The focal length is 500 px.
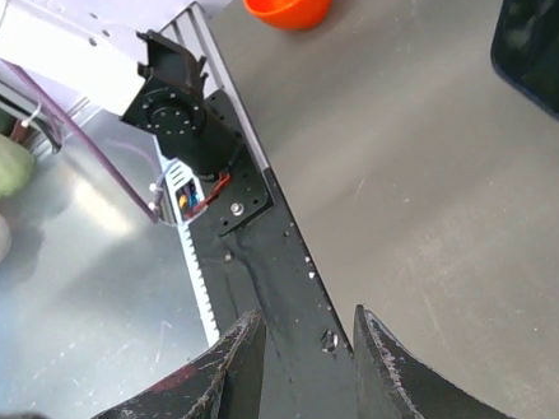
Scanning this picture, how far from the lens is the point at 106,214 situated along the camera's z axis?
0.669 metres

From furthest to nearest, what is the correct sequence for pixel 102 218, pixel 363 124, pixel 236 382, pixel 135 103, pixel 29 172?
1. pixel 29 172
2. pixel 102 218
3. pixel 363 124
4. pixel 135 103
5. pixel 236 382

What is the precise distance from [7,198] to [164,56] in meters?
0.496

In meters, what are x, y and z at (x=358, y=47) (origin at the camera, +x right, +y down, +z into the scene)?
(0.086, -0.174, 0.548)

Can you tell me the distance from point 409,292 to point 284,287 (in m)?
0.121

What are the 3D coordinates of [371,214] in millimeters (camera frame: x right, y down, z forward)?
(83, 5, 449)

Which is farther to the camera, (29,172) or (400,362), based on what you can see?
(29,172)

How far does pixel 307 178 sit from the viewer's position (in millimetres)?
509

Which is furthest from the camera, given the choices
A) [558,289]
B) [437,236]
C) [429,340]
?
[437,236]

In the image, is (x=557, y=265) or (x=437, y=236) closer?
(x=557, y=265)

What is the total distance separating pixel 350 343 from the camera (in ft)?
1.332

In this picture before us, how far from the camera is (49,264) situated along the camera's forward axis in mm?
691

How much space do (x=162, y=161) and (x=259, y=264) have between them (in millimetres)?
233

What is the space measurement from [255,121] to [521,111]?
293 millimetres

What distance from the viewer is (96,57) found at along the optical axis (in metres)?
0.430

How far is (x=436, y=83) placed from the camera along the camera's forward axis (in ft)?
1.547

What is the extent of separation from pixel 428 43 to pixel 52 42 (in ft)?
1.102

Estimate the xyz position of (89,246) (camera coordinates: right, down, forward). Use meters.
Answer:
(-0.242, 0.049, 0.658)

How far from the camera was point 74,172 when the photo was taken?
0.755 meters

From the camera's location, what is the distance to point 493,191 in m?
0.393

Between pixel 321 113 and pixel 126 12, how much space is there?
0.388 metres

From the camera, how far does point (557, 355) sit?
31.7 cm
